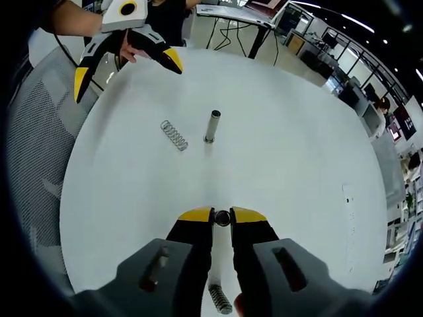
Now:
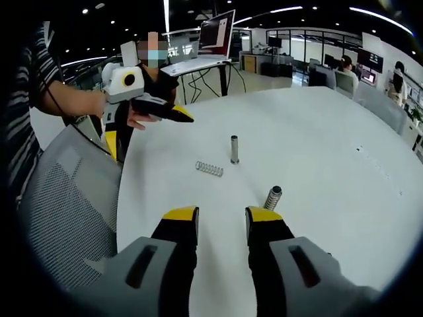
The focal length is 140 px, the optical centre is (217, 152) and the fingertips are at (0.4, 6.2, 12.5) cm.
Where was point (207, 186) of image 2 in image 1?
[162, 155]
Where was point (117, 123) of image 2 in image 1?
[95, 58]
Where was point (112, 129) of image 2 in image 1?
[85, 64]
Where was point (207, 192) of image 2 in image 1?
[160, 162]
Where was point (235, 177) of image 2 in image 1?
[198, 158]
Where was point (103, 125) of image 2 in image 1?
[81, 57]
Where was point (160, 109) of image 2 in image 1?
[152, 48]
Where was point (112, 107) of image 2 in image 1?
[101, 36]
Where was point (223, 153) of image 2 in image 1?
[202, 122]
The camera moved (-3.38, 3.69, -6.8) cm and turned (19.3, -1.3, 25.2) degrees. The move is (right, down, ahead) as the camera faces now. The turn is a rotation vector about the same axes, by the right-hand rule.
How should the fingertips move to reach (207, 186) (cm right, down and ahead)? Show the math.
Same point in image 1: (162, 155)
Lens distortion: small
Without the rotation = (162, 155) rotated by (-19.3, 1.3, -25.2) degrees = (178, 228)
Shift in y = 228 − 186 = 42 px
Pixels from centre = 228 − 152 = 76 px
Depth = (focal length × move down − pixels from centre × move ahead) / shift = (140 × 3.69 − 76 × (-6.8)) / 42 = (516.6 − (-516.8)) / 42 = 1033.4 / 42 = 24.6 cm
Right of the camera ≈ -1.8 cm
Down from the camera ≈ 6.1 cm
Offset = (right, down, depth) − fingertips = (-1.8, 6.1, 24.6) − (0.4, 6.2, 12.5) = (-2.2, -0.1, 12.1) cm
Between the fingers? no
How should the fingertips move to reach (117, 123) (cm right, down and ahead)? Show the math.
Same point in image 1: (95, 58)
Lens distortion: too large to triangulate
Depth by eye ≈ 18.1 cm
Right of the camera ≈ -15.9 cm
Down from the camera ≈ -4.6 cm
Offset = (right, down, depth) − fingertips = (-15.9, -4.6, 18.1) − (0.4, 6.2, 12.5) = (-16.3, -10.8, 5.6) cm
Between the fingers? no
